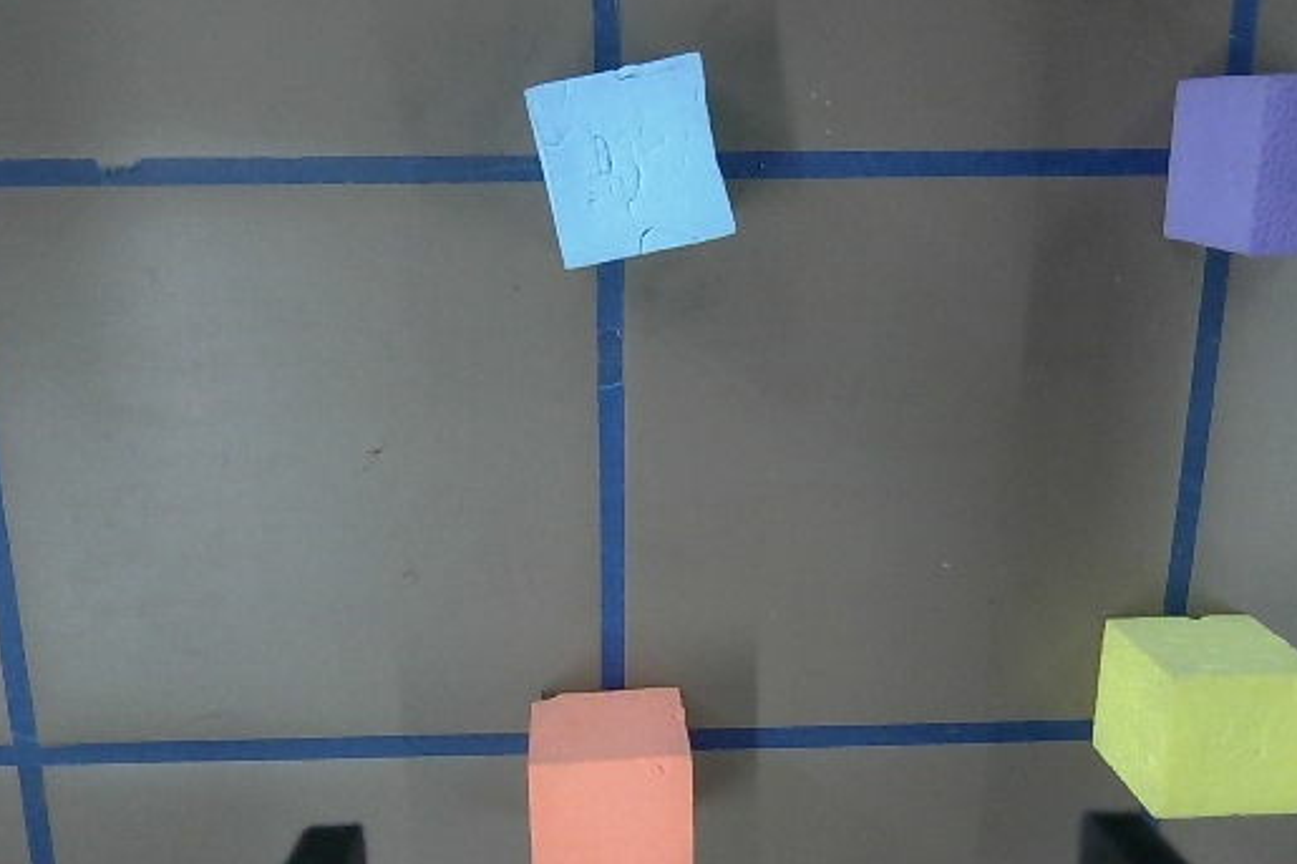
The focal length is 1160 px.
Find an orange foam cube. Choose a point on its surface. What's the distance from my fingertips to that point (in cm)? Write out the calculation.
Where the fingertips would meet: pixel (718, 853), depth ≈ 16.0 cm
Orange foam cube: pixel (613, 794), depth ≈ 43.5 cm
Forward = object depth - fingertip depth = 43.5 - 16.0 = 27.5 cm
Right of the fingertips ≈ -2.1 cm
Down from the fingertips ≈ 8.2 cm
Distance = √(forward² + right² + down²) = √(27.5² + (-2.1)² + 8.2²) = 28.8 cm
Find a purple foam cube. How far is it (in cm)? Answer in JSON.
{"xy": [1293, 159], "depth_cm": 39.0}
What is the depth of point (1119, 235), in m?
0.45
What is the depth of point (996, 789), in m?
0.51
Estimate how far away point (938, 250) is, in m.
0.45
